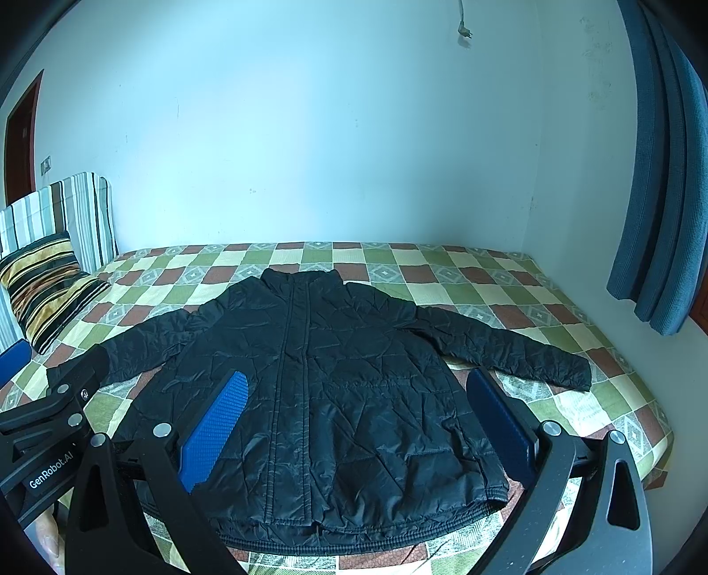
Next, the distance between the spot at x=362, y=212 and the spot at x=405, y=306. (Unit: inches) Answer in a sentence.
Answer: The direct distance between the spot at x=362, y=212 and the spot at x=405, y=306 works out to 17.7 inches.
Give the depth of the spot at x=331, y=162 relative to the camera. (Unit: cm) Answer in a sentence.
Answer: From where the picture was taken, the spot at x=331, y=162 is about 74.3 centimetres away.
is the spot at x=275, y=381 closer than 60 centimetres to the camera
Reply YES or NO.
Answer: YES
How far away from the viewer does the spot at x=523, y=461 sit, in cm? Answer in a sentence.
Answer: In this image, the depth of the spot at x=523, y=461 is roughly 6.2 centimetres.
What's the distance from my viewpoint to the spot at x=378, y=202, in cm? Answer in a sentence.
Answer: The spot at x=378, y=202 appears at a camera distance of 83.3 centimetres.
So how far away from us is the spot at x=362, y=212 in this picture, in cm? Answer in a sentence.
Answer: In camera coordinates, the spot at x=362, y=212 has a depth of 84.8 centimetres.
